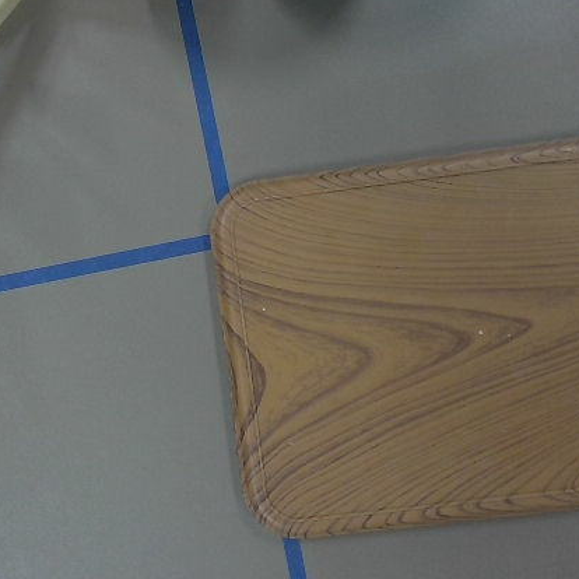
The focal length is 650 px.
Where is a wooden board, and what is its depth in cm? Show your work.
Pixel: (445, 323)
Opposite edges: (435, 161), (479, 518)
Size in the image = sqrt((479 - 435)^2 + (518 - 161)^2) = 360 px
True size: about 21.0 cm
Distance from the camera = focal length * true size / size in the image = 650 * 21.0 / 360 = 37.9 cm
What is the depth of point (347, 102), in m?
0.413
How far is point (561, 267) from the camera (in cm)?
38.3
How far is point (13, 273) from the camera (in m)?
0.416
